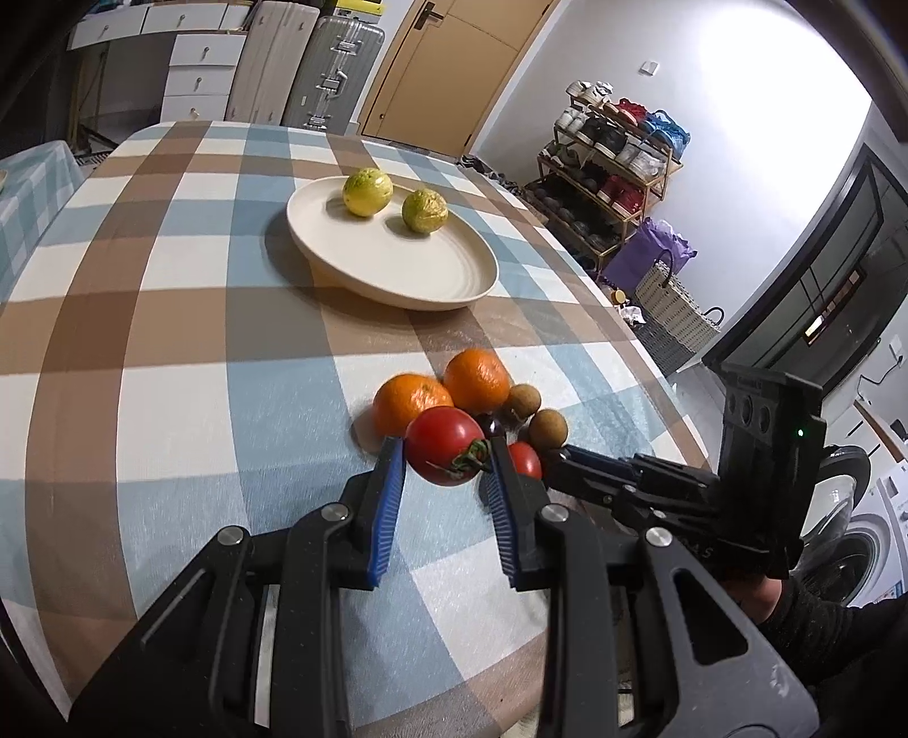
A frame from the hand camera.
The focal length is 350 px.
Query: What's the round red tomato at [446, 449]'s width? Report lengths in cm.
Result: Just about 2.9 cm.
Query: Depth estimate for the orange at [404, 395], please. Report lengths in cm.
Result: Estimated at 16.4 cm.
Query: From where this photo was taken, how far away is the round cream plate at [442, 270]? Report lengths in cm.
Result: About 30.9 cm from the camera.
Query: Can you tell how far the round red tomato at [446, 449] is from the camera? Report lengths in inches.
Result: Roughly 4.6 in.
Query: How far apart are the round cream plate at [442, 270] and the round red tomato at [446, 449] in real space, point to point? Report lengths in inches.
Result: Looks like 8.7 in.
